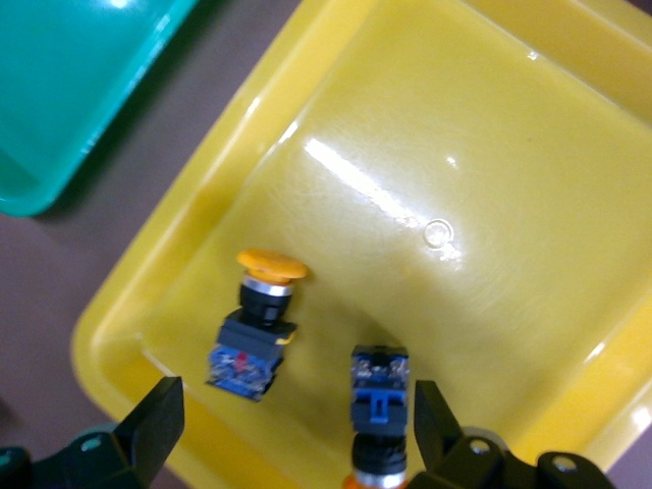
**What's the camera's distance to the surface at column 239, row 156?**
224 mm.

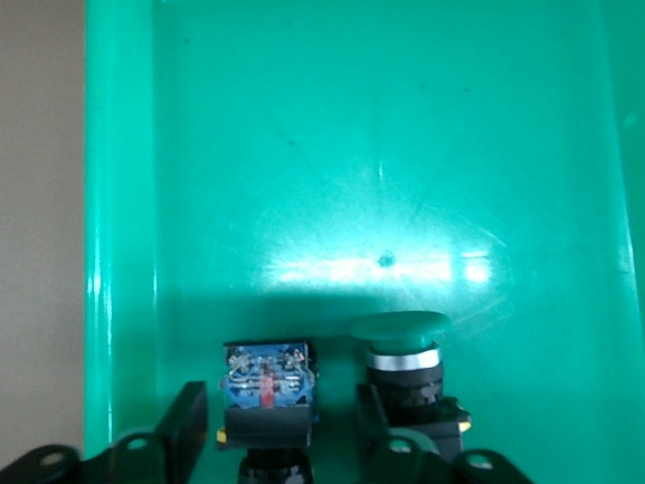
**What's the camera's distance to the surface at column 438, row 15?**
210 mm.

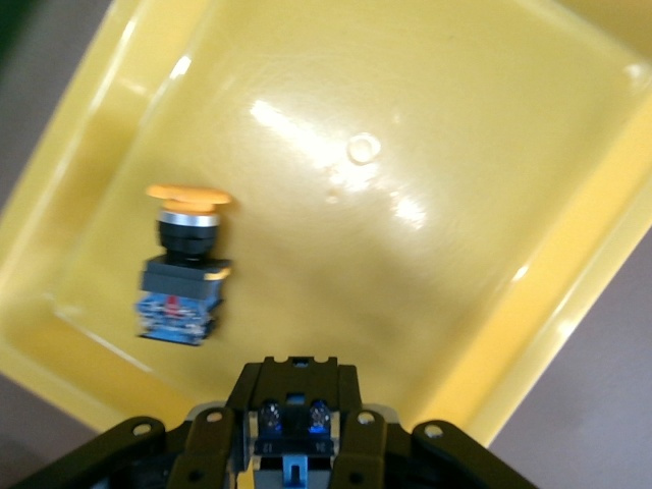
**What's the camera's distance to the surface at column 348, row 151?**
209 mm.

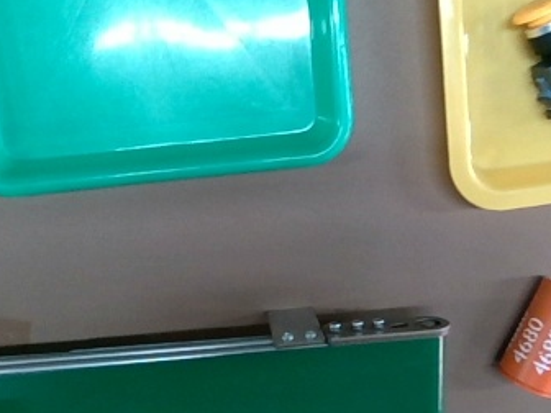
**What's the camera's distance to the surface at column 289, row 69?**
433 mm.

